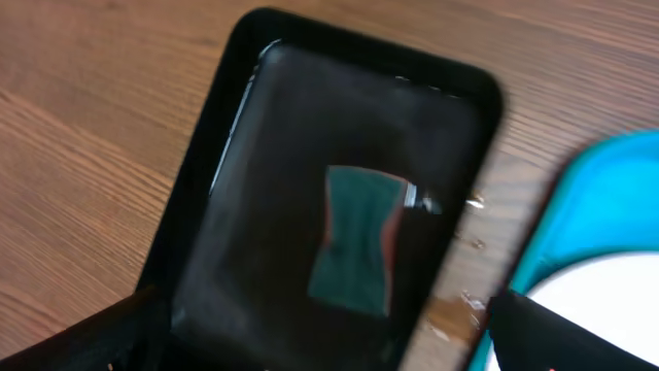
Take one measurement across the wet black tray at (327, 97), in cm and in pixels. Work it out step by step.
Physical size ≈ 19.3 cm
Opposite edges: (182, 165), (440, 261)
Apparent size = √((440 − 182)² + (261 − 165)²) = 275 px
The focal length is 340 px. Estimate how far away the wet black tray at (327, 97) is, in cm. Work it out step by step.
Depth = focal length × physical size ÷ apparent size = 340 × 19.3 ÷ 275 = 23.9 cm
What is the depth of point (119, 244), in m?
0.293
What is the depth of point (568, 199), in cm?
21.1
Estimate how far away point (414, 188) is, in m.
0.236
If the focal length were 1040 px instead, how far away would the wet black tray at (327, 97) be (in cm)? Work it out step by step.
Depth = focal length × physical size ÷ apparent size = 1040 × 19.3 ÷ 275 = 73.0 cm
